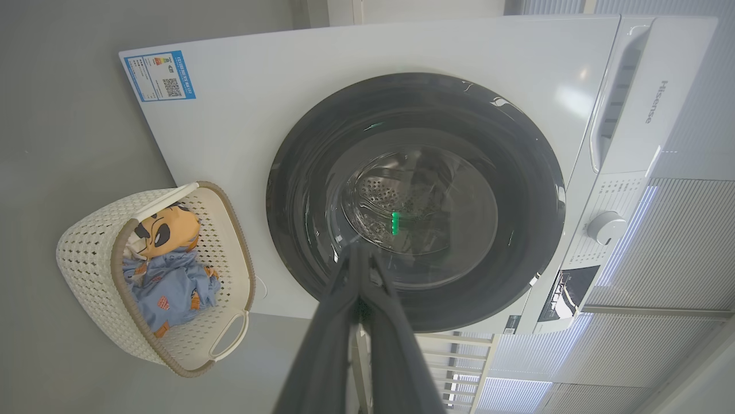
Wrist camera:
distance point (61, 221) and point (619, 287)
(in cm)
222.5 centimetres

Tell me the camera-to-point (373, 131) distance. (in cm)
41.4 centimetres

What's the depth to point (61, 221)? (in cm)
36.8 centimetres

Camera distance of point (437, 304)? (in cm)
54.1 centimetres

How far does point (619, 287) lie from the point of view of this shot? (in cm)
154.3 centimetres

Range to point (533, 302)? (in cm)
54.5 centimetres

